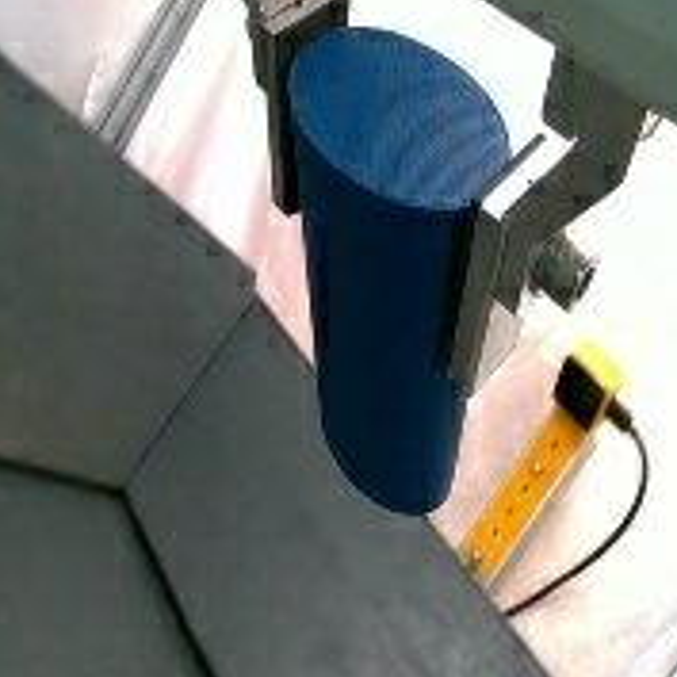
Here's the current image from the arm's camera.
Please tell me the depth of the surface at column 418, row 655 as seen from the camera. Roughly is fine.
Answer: 43 cm
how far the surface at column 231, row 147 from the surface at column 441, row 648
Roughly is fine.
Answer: 61 cm
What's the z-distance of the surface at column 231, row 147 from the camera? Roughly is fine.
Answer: 86 cm
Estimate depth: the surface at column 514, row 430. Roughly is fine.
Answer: 58 cm
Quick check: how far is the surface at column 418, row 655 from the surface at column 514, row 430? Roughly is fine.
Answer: 22 cm
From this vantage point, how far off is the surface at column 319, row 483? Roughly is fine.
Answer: 51 cm
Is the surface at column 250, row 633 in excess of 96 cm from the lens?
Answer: Nope
